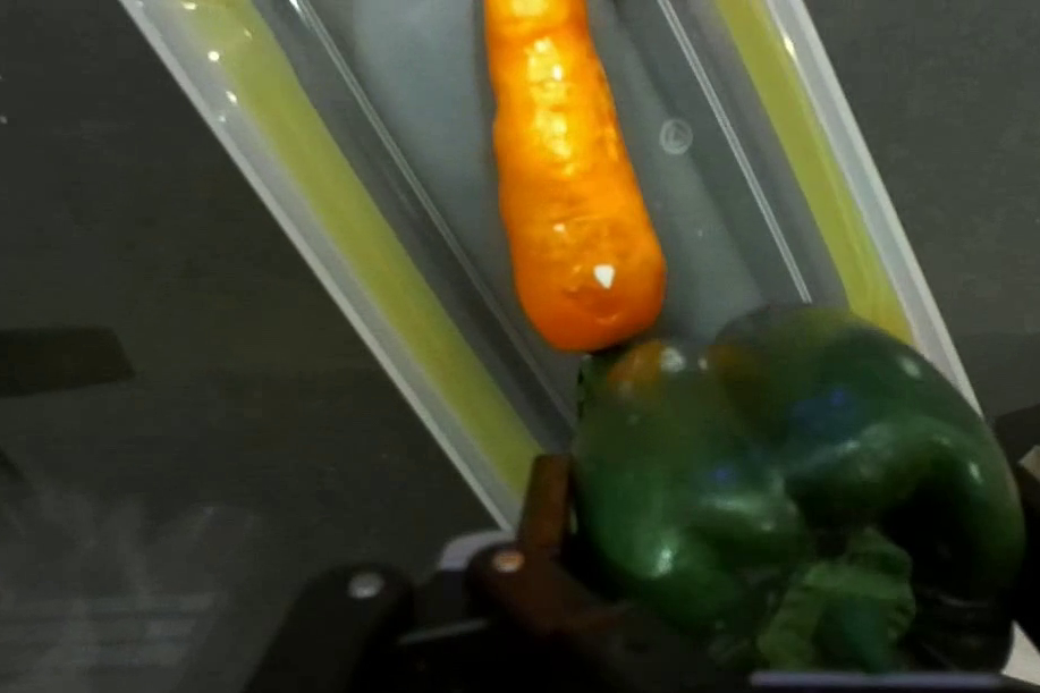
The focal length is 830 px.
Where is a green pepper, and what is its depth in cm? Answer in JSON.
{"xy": [798, 512], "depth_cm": 12.2}
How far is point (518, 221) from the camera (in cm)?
20.4
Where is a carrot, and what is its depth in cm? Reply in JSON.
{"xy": [586, 256], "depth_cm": 20.1}
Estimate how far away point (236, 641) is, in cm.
28.9
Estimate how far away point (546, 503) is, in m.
0.137
